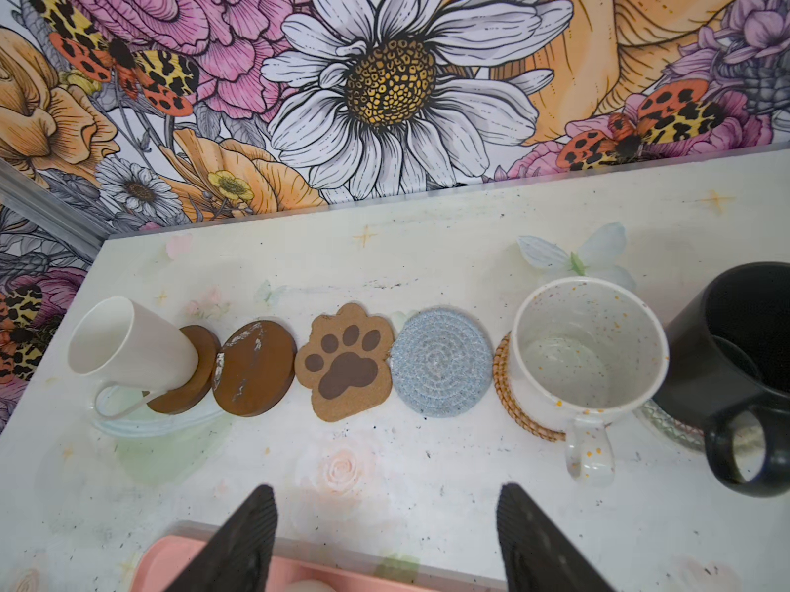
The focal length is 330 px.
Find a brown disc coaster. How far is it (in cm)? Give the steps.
Position in the image: (255, 358)
Edges: (247, 416), (262, 320)
Apparent span = sqrt((262 - 247)^2 + (416 - 320)^2) = 97 px
Real span ≈ 10.8 cm
Depth = focal length * real span / apparent span = 330 * 10.8 / 97 = 36.7 cm
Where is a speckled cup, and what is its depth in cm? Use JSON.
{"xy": [588, 338], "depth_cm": 28.5}
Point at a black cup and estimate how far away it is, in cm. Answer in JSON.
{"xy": [769, 338], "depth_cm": 22.9}
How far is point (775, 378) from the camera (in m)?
0.236
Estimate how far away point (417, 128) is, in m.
0.392
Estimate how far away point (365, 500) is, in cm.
30.8
